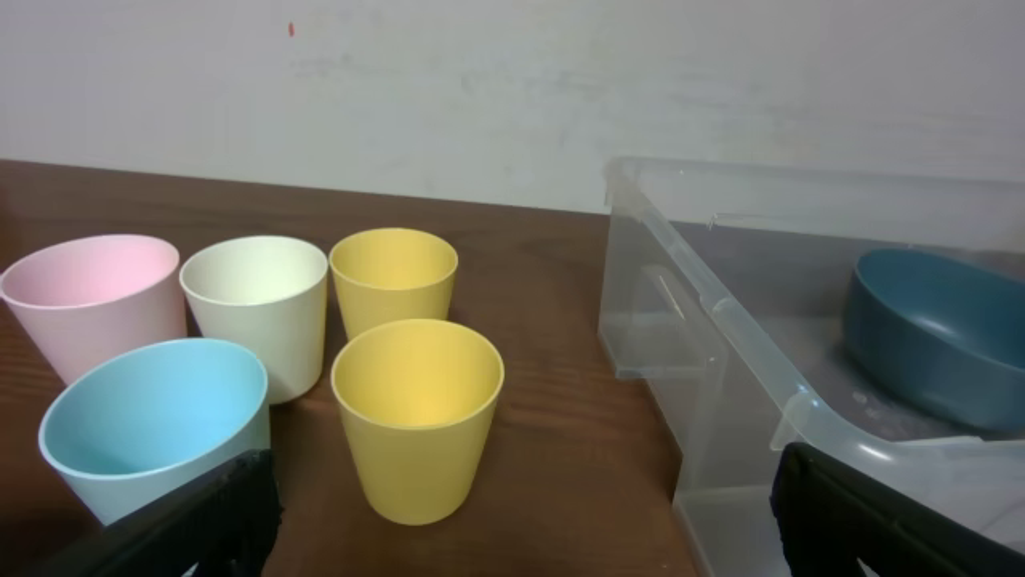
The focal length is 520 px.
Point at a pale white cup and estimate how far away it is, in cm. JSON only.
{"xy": [253, 278], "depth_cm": 32.5}
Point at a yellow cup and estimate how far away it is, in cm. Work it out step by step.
Location: (418, 371)
Edges: (401, 321), (456, 507)
Apparent span = √((456 - 401)² + (507 - 321)²) = 194 px
Real span ≈ 9.8 cm
Depth = focal length · real span / apparent span = 520 · 9.8 / 194 = 26.3 cm
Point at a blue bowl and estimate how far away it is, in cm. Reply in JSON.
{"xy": [934, 313], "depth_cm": 41.7}
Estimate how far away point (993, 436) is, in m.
0.353
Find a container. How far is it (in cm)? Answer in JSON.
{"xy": [739, 239], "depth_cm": 40.8}
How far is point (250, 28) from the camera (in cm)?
50.5
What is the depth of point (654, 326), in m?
0.331
